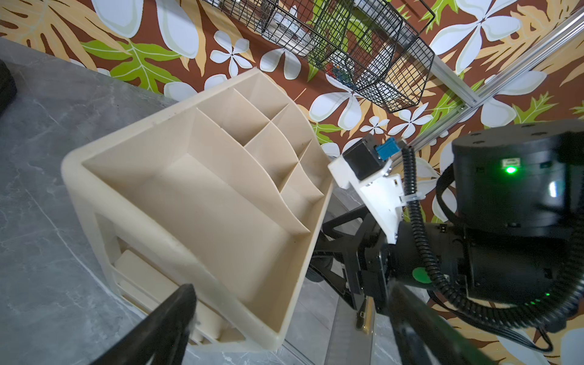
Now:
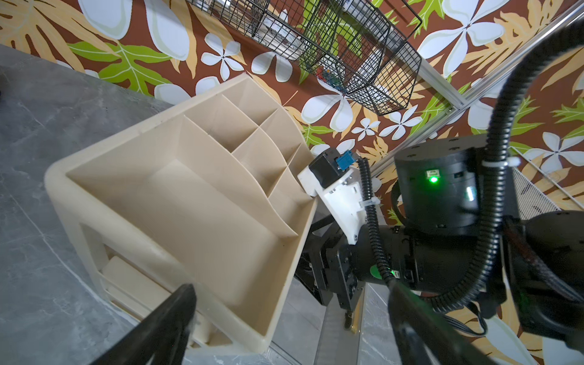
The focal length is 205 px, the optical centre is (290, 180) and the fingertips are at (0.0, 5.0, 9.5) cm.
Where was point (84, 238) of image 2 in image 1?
[98, 229]
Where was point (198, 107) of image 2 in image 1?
[210, 100]
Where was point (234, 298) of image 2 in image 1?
[247, 294]
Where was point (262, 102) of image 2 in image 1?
[273, 96]
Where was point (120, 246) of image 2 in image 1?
[135, 237]
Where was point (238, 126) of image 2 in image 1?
[250, 121]
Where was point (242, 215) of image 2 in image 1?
[254, 211]
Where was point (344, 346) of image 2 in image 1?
[356, 347]
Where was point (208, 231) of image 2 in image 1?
[220, 226]
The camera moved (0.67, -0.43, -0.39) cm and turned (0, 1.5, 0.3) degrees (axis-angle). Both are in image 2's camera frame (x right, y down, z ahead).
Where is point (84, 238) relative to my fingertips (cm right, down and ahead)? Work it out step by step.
In image 1: (98, 229)
Lens distortion: small
Without the rotation = (98, 229) rotated by (0, -1.5, -0.3) degrees = (88, 231)
Disparity in y = 231 - 238 = -7 px, too small to triangulate
Estimated depth ≈ 12.6 cm
Right of the camera ≈ -12.7 cm
Down from the camera ≈ 3.3 cm
From the fingertips = (right, down, depth) - fingertips = (-12.7, 3.3, 12.6) - (0.0, 5.0, 9.5) = (-12.7, -1.7, 3.1) cm
Between the fingers? no
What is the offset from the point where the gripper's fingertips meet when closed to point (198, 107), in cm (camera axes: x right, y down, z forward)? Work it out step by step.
In image 1: (210, 100)
Lens distortion: small
Without the rotation = (210, 100) rotated by (0, -1.5, -0.3) degrees = (203, 100)
Disparity in y = 100 - 107 = -7 px, too small to triangulate
Estimated depth ≈ 17.8 cm
Right of the camera ≈ -8.0 cm
Down from the camera ≈ -5.9 cm
From the fingertips = (right, down, depth) - fingertips = (-8.0, -5.9, 17.8) - (0.0, 5.0, 9.5) = (-8.0, -10.9, 8.3) cm
Between the fingers? no
